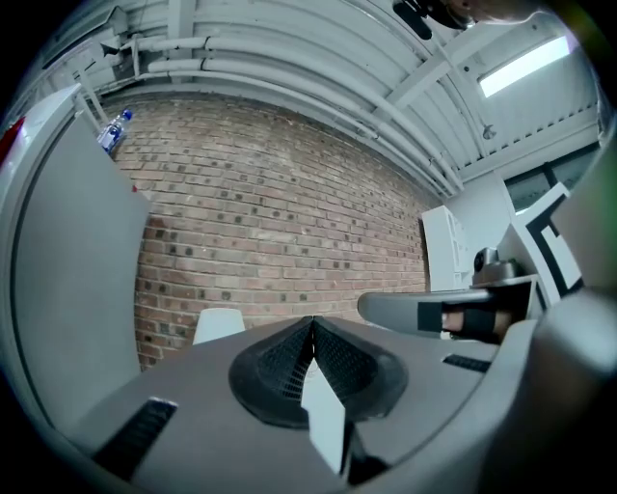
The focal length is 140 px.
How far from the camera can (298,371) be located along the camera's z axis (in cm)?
8.2

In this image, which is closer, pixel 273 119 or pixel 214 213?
pixel 214 213

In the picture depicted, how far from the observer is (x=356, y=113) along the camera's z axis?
0.92 metres

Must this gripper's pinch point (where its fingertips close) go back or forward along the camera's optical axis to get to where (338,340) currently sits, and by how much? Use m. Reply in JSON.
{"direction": "back", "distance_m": 0.036}

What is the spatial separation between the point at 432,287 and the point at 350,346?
1.64m

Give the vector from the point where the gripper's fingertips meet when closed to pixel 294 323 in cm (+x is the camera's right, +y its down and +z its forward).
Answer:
(-1.8, 0.3, -1.6)

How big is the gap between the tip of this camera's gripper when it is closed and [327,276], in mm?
700

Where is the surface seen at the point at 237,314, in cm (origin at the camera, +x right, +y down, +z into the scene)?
(-25.2, 24.8, 45.4)

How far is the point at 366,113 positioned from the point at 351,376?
1.50m

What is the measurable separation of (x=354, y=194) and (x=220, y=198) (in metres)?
0.87

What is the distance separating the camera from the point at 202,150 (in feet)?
2.05

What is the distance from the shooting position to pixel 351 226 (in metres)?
0.94

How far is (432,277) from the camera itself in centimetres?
116.0

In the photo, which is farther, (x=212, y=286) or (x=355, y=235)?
(x=355, y=235)

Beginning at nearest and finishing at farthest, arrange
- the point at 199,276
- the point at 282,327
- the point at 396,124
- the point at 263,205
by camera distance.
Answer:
the point at 282,327
the point at 199,276
the point at 263,205
the point at 396,124

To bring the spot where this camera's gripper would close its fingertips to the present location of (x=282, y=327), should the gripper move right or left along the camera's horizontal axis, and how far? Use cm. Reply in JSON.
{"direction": "left", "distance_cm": 2.5}

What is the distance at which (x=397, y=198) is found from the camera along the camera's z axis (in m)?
1.28

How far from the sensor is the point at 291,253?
735 mm

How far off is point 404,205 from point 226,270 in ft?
5.24

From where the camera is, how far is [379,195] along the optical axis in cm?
114.8

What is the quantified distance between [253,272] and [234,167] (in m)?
0.57

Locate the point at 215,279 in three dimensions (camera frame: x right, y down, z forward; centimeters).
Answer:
(-41.0, 15.6, 56.4)

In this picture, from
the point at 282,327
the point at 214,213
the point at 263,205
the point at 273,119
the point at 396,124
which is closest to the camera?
the point at 282,327

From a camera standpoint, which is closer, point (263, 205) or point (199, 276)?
point (199, 276)

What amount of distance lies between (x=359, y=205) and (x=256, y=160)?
29.15 inches

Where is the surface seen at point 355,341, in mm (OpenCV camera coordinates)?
(24, 51, 66)

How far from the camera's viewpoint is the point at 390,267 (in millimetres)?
1028
